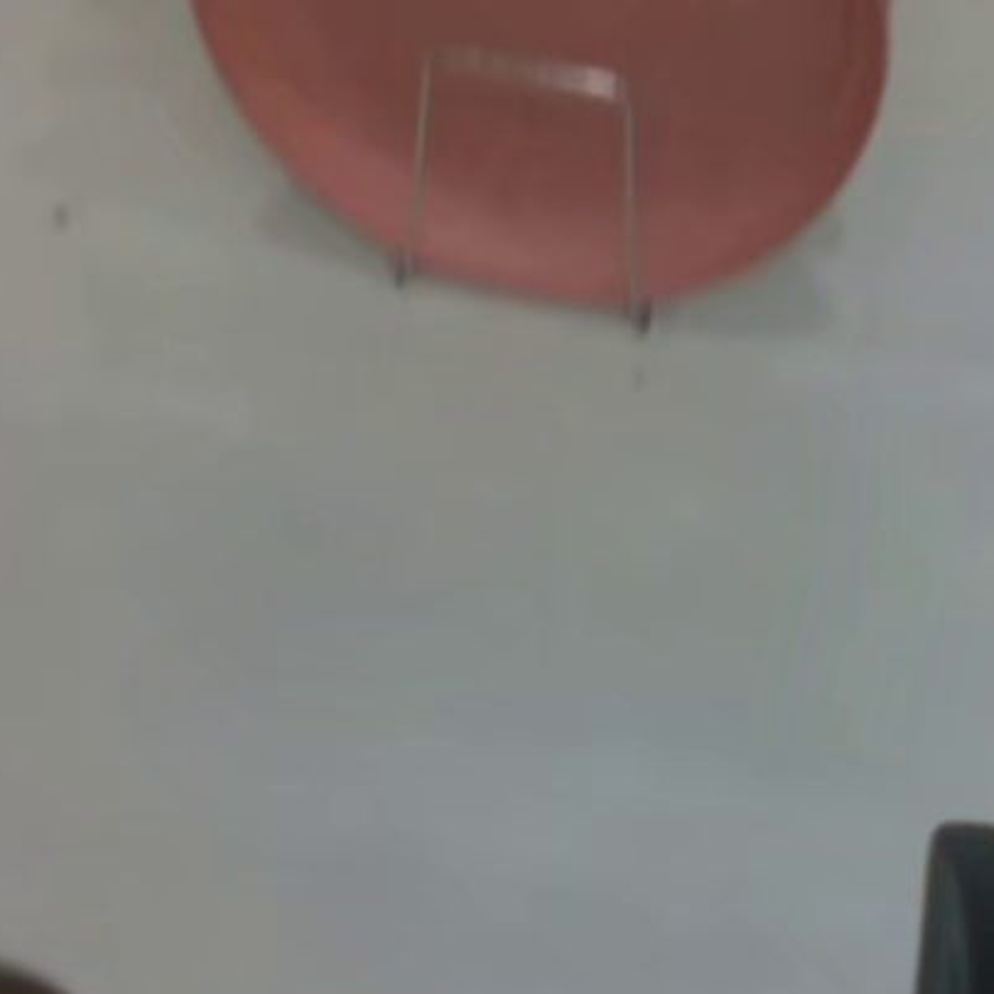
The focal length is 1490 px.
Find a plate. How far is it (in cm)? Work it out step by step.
Location: (752, 109)
Edges: (266, 146), (865, 146)
Size in the image = 865 − 266 = 599 px
Physical size ≈ 19.1 cm
Distance = focal length × physical size / size in the image = 1490 × 19.1 / 599 = 47.5 cm
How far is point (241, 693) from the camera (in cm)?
44.1
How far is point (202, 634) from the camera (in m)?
0.448
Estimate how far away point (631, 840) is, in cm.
43.1
